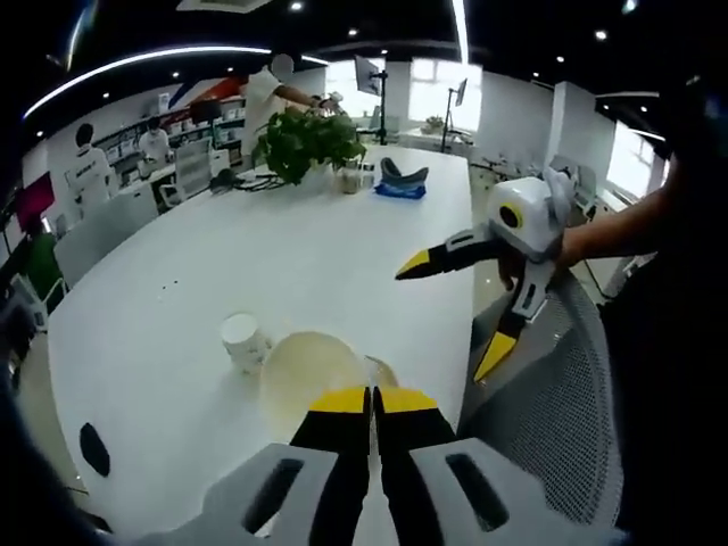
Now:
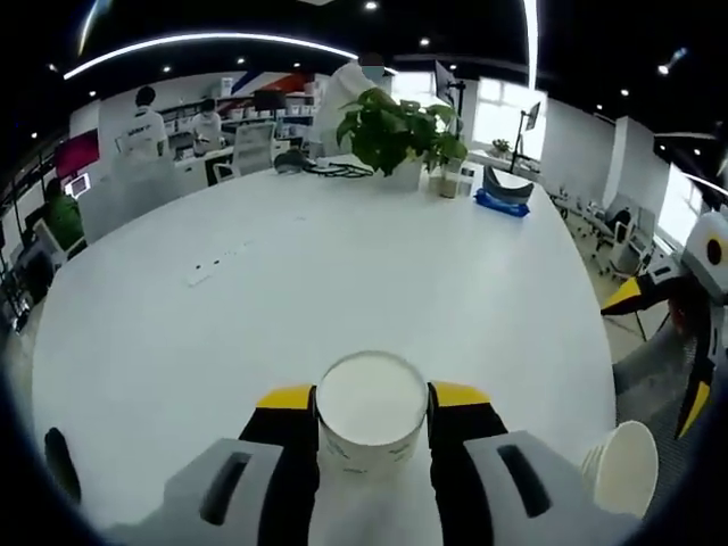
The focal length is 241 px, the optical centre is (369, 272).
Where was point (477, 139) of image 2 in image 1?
[412, 118]
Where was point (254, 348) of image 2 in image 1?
[203, 329]
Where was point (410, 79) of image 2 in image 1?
[341, 68]
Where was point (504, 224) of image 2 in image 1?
[401, 209]
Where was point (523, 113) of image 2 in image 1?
[451, 90]
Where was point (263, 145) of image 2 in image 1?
[202, 159]
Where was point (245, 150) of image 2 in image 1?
[186, 167]
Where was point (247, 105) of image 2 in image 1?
[185, 117]
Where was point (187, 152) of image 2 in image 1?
[133, 176]
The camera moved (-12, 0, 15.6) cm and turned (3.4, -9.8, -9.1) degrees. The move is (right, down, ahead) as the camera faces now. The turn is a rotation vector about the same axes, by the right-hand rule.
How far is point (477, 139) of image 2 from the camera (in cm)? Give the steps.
Match in image 1: (412, 118)
Lens distortion: too large to triangulate
Depth ≈ 445.0 cm
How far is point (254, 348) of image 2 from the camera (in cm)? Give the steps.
Match in image 1: (203, 329)
Lens distortion: too large to triangulate
Depth ≈ 21.4 cm
